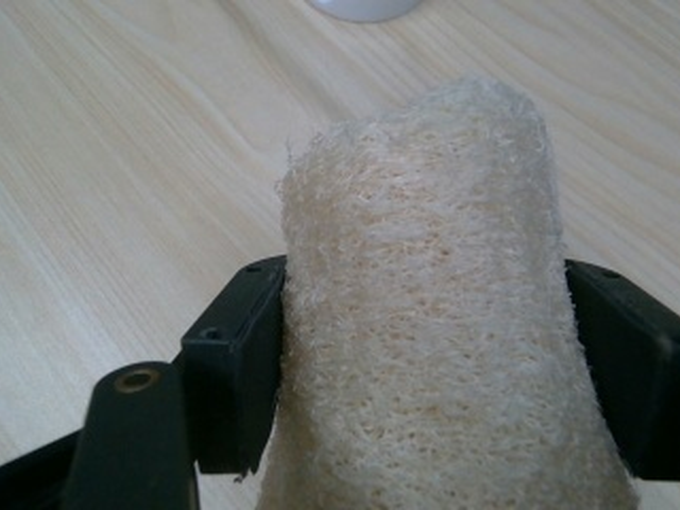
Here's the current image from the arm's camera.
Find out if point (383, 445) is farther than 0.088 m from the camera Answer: No
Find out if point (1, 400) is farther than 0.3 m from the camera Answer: No
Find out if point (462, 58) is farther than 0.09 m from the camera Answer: Yes
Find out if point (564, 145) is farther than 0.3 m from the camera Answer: No
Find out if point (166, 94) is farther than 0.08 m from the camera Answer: Yes
